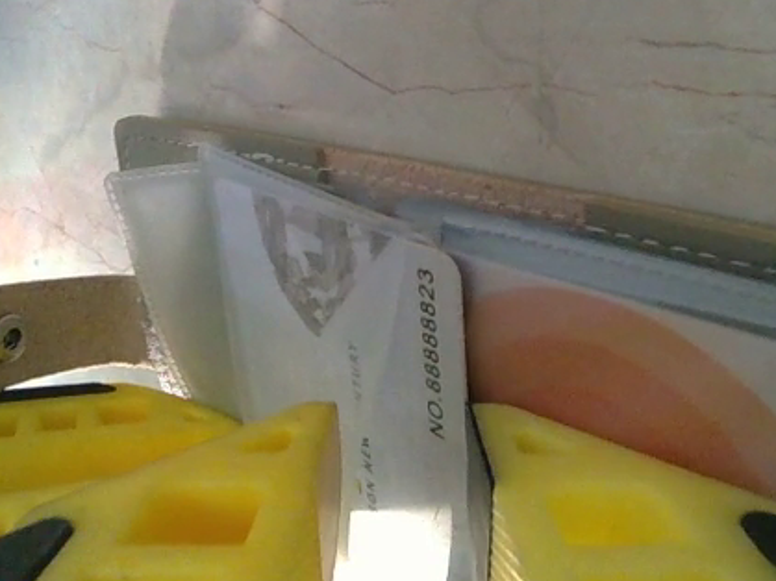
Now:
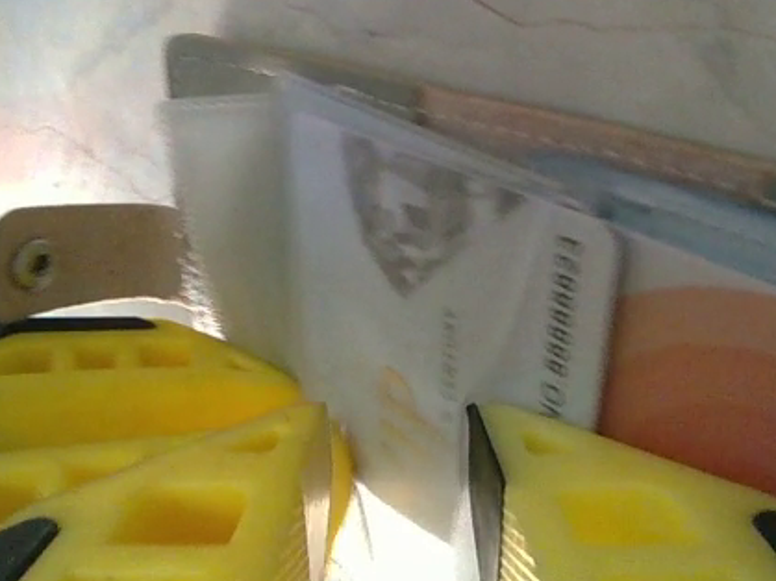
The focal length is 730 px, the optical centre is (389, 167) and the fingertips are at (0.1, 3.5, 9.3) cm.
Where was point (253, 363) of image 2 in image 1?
[204, 413]
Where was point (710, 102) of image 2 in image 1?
[542, 148]
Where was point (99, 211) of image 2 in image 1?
[65, 284]
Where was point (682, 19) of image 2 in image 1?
[513, 80]
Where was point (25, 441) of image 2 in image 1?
out of view
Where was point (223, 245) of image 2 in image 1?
[172, 304]
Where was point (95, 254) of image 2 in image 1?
[64, 325]
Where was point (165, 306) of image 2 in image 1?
[131, 370]
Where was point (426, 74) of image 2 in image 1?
[326, 138]
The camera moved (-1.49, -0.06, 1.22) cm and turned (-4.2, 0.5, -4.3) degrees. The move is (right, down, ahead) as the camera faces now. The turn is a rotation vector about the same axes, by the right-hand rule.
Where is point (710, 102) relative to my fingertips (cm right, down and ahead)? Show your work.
Match in image 1: (542, 148)
Lens distortion: small
Without the rotation = (542, 148) rotated by (4.2, -0.5, 4.3) degrees = (539, 106)
Disparity in x = 539 - 710 = -171 px
Pixels from centre = 539 - 389 = 150 px
Depth = (focal length * move right - pixels from centre * move ahead) / disparity = (730 * (-1.49) - 150 * 1.22) / (-171) = (-1087.7 - 183) / (-171) = -1270.7 / (-171) = 7.4 cm
Right of the camera = (x - centre x) * depth / focal length = (710 - 389) * 7.4 / 730 = 3.3 cm
Down from the camera = (y - centre y) * depth / focal length = (102 - 167) * 7.4 / 730 = -0.7 cm
From the fingertips = (right, down, depth) - fingertips = (3.3, -0.7, 7.4) - (0.1, 3.5, 9.3) = (3.2, -4.2, -1.9) cm
Between the fingers? no
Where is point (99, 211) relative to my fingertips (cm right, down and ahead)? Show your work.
Match in image 1: (65, 284)
Lens distortion: small
Without the rotation = (65, 284) rotated by (4.2, -0.5, 4.3) degrees = (54, 205)
Disparity in x = 54 - 99 = -45 px
Pixels from centre = 54 - 389 = -335 px
Depth = (focal length * move right - pixels from centre * move ahead) / disparity = (730 * (-1.49) - (-335) * 1.22) / (-45) = (-1087.7 - (-408.7)) / (-45) = -679 / (-45) = 15.1 cm
Right of the camera = (x - centre x) * depth / focal length = (99 - 389) * 15.1 / 730 = -6.0 cm
Down from the camera = (y - centre y) * depth / focal length = (211 - 167) * 15.1 / 730 = 0.9 cm
From the fingertips = (right, down, depth) - fingertips = (-6.0, 0.9, 15.1) - (0.1, 3.5, 9.3) = (-6.1, -2.6, 5.8) cm
Between the fingers? no
